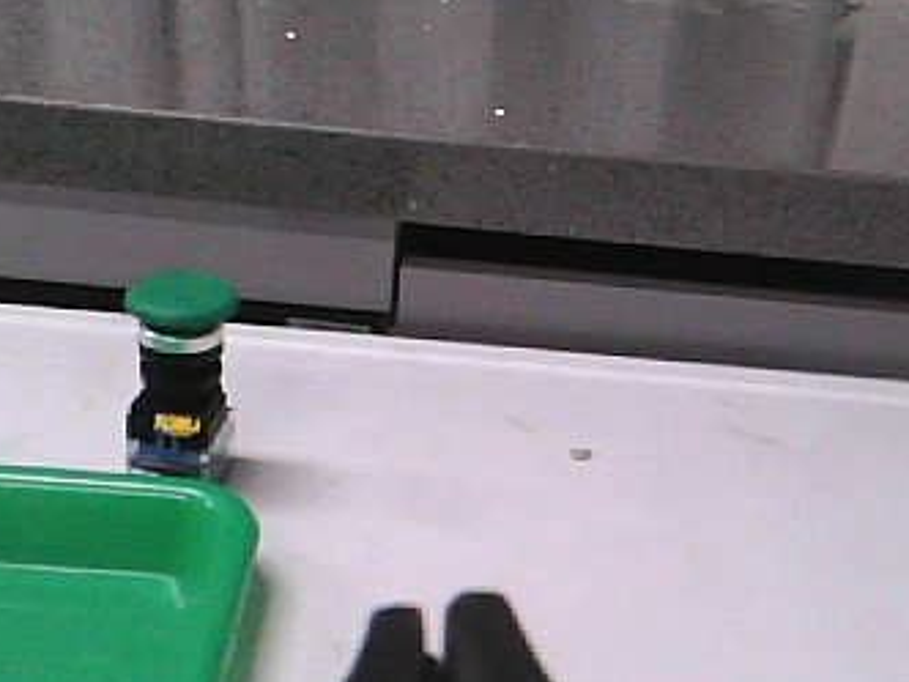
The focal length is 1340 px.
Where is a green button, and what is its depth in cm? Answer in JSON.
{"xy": [173, 299], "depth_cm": 46.5}
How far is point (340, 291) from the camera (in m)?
0.621
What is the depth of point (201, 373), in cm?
47.4
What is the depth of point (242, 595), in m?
0.410
